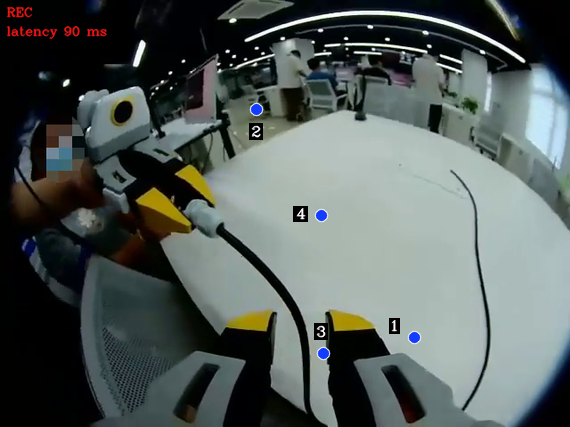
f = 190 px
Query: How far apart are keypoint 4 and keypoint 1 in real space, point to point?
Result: 0.276 meters
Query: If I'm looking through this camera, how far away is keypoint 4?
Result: 0.369 meters
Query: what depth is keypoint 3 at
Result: 0.191 meters
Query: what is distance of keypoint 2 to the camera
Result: 3.792 meters
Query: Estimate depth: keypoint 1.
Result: 0.180 meters
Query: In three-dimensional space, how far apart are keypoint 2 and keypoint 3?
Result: 4.628 meters
